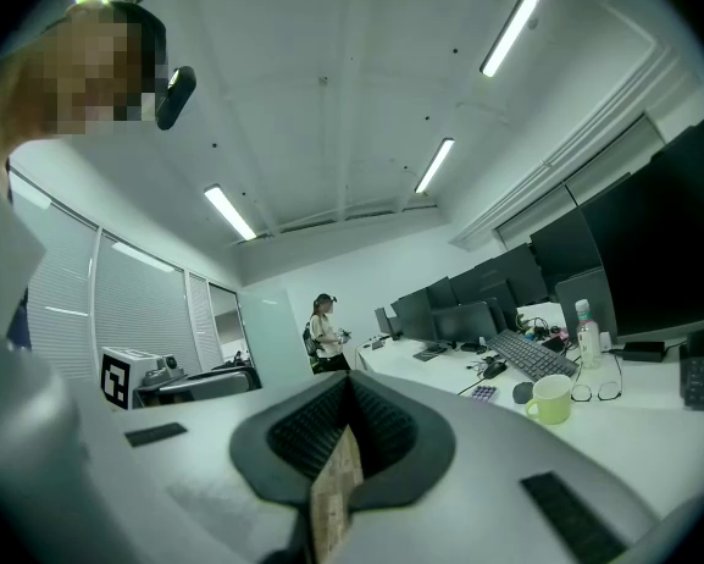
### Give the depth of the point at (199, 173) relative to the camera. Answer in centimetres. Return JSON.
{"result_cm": 194.6}

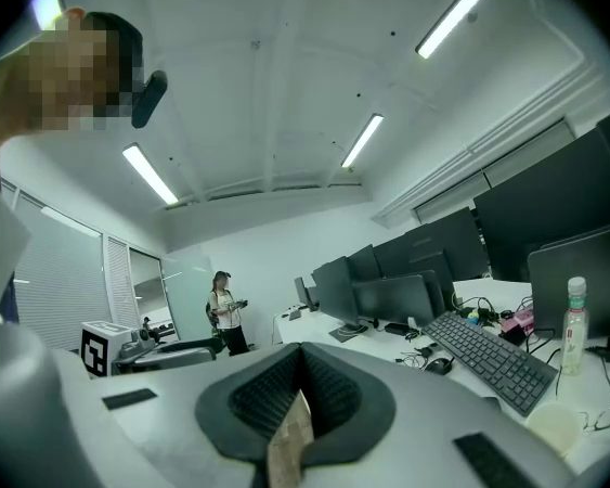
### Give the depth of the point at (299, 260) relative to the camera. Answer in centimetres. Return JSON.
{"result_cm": 327.2}

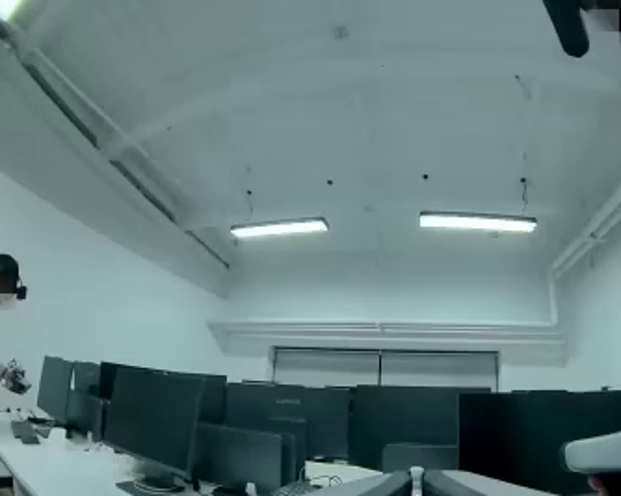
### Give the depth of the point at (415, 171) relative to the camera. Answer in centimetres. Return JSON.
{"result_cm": 293.0}

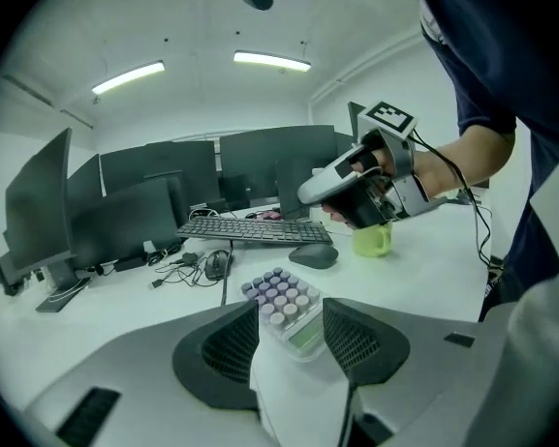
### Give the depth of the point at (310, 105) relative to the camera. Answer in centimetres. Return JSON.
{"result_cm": 282.1}

